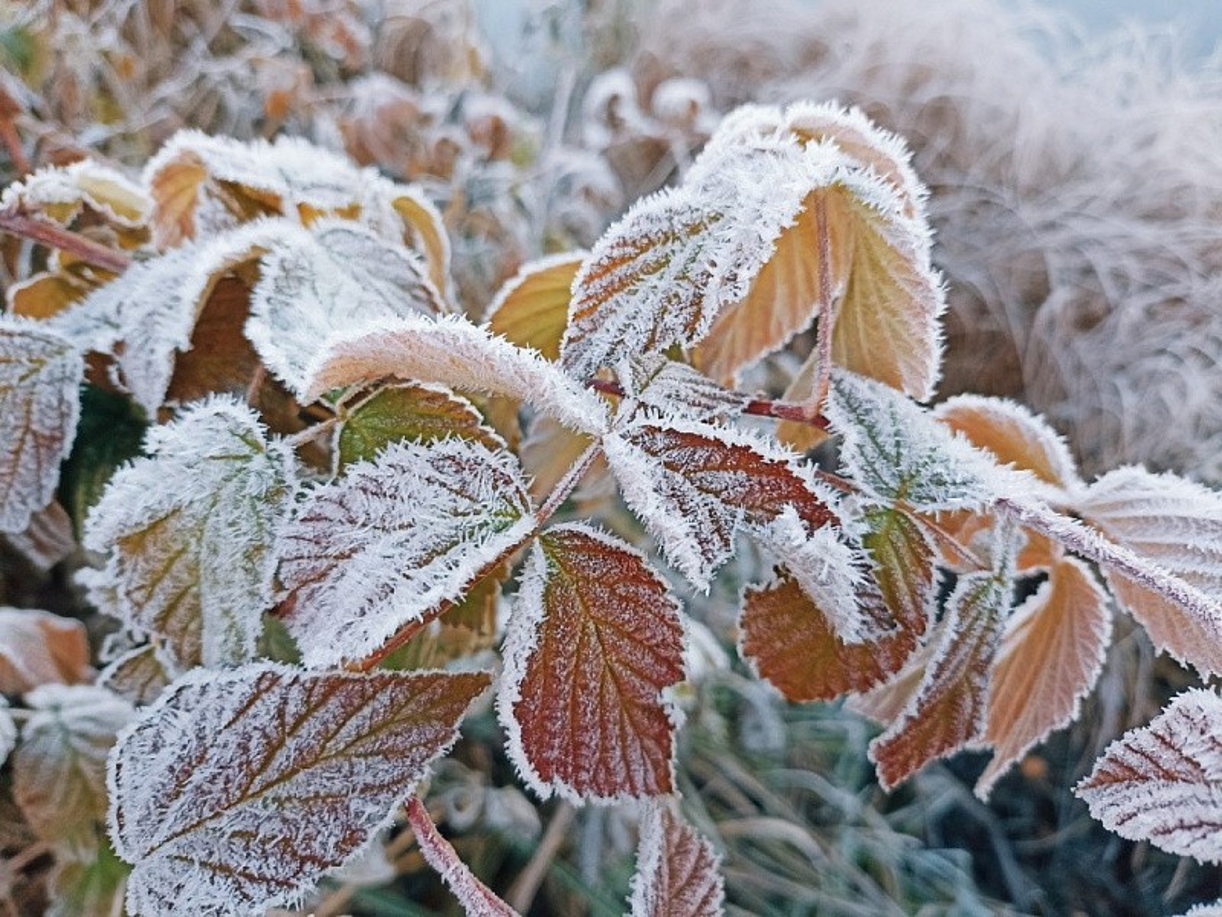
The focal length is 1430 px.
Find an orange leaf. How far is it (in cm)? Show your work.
Location: (591, 671)
Opposite edges: (585, 528), (594, 800)
Span in the image = sqrt((594 - 585)^2 + (800 - 528)^2) = 272 px
Real span ≈ 6.0 cm
Distance from the camera = focal length * real span / span in the image = 1430 * 6.0 / 272 = 31.5 cm
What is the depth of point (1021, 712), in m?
0.378
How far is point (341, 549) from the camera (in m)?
0.308
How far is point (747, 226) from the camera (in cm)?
30.6
